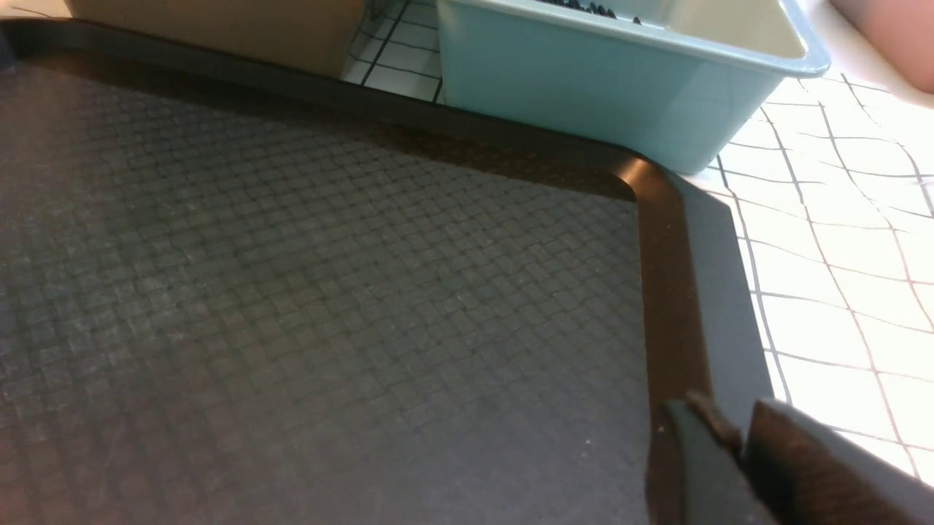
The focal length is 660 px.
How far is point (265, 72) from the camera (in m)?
0.346
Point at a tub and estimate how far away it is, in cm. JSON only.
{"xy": [653, 86], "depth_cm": 32.5}
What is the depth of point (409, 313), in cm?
25.4
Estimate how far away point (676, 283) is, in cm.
26.9
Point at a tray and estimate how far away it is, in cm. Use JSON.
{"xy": [368, 296], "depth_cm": 25.8}
